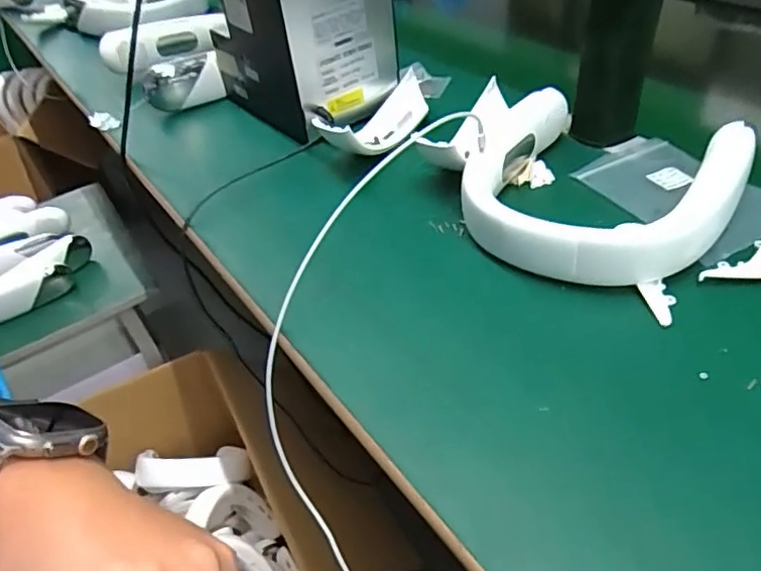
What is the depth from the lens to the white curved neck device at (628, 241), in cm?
43.4
